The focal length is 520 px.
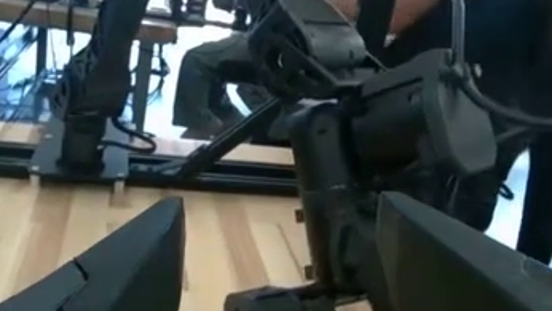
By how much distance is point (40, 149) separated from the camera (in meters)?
0.69

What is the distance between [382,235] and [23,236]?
1.761ft

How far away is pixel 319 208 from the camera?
13.95 inches

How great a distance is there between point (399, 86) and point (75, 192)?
1.568 ft

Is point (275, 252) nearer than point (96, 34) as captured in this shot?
No

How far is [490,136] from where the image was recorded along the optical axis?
1.114 ft

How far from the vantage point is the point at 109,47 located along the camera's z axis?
0.58 m

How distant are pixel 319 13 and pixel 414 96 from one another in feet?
0.36

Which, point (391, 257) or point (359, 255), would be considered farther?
point (359, 255)

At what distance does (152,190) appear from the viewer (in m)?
0.70

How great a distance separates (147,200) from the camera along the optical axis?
26.75 inches

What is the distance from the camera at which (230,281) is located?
0.56m

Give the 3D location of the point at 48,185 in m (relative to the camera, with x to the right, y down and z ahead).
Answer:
(-0.297, 0.040, 0.653)

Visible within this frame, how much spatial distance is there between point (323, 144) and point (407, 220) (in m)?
0.27

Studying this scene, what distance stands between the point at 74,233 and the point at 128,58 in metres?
0.21

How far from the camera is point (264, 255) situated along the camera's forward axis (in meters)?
0.62

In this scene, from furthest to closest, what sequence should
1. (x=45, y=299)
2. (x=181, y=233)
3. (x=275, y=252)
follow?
(x=275, y=252), (x=181, y=233), (x=45, y=299)

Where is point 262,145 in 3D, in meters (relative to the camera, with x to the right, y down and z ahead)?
(-0.027, -0.018, 0.930)

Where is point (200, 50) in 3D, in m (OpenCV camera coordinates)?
(-0.408, -0.562, 2.710)

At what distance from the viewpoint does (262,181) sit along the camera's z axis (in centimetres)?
77.3

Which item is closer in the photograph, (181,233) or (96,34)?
(181,233)

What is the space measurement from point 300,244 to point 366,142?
34.5cm

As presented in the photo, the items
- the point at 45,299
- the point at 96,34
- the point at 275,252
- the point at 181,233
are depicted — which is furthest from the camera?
the point at 275,252
